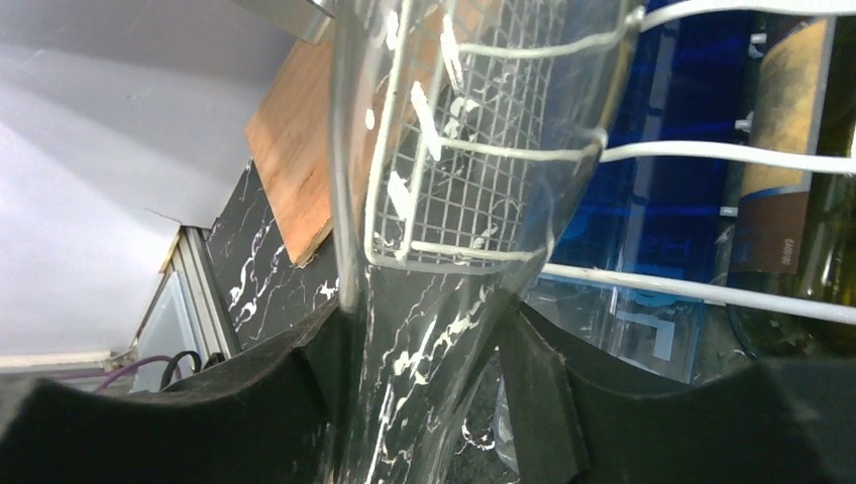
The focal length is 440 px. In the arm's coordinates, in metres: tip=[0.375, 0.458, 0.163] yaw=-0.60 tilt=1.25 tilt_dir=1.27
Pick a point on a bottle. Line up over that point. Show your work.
Bottle: pixel (794, 232)
Spot straight below the gripper: (566, 324)
Gap right in the image ≈ 0.102 m
Gap up in the image ≈ 0.019 m
Image right, in the arm's axes = (cos(yaw), sin(yaw)) = (cos(-0.60), sin(-0.60)) = (0.825, -0.565)
Image up, in the arm's axes = (-sin(yaw), cos(yaw)) = (0.565, 0.825)
Move = gap right × image right + gap up × image up = 0.102 × (0.825, -0.565) + 0.019 × (0.565, 0.825) = (0.095, -0.042) m
Target = tip + move = (0.375, 0.458) + (0.095, -0.042) = (0.470, 0.416) m
Distance to move = √(0.095² + (-0.042)²) = 0.104 m
Lined up already (within 0.02 m)? 0.104 ≥ 0.02, so no
